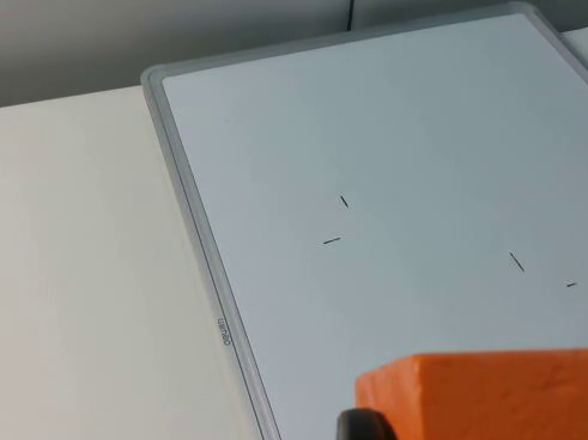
pixel (586, 251) vs the orange cube at (519, 433), which is further away
Answer in a sentence. Between pixel (586, 251) and the orange cube at (519, 433), the greater distance from the camera belongs to pixel (586, 251).
Find the depth of pixel (402, 346). Use centimetres. Answer in a sentence. The distance from the camera to pixel (402, 346) is 48.4 cm.
